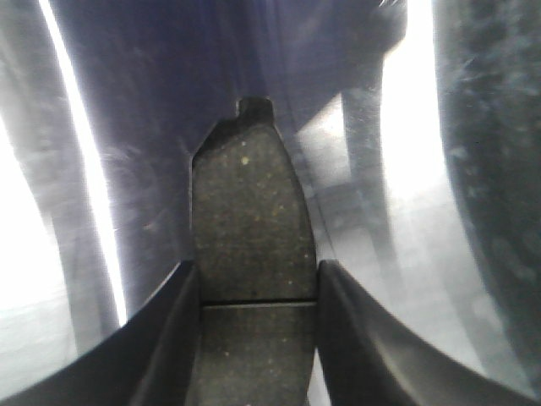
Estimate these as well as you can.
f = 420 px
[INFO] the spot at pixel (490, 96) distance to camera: 0.29 m.
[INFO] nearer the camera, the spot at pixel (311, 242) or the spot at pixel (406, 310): The spot at pixel (311, 242).
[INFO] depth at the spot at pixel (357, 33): 0.29 m.
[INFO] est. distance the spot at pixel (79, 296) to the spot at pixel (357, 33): 0.24 m.
